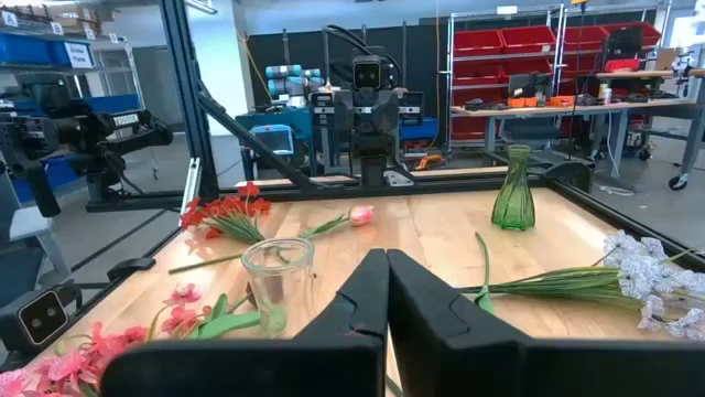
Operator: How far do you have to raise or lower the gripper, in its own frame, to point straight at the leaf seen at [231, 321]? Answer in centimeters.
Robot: Down: 19.6 cm
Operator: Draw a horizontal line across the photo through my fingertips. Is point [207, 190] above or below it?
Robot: Above
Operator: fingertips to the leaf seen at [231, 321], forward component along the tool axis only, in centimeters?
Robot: About 21.1 cm
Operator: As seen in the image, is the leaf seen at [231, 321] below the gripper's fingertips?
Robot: Yes
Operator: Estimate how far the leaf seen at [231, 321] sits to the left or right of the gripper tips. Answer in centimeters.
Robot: Left: 14.0 cm
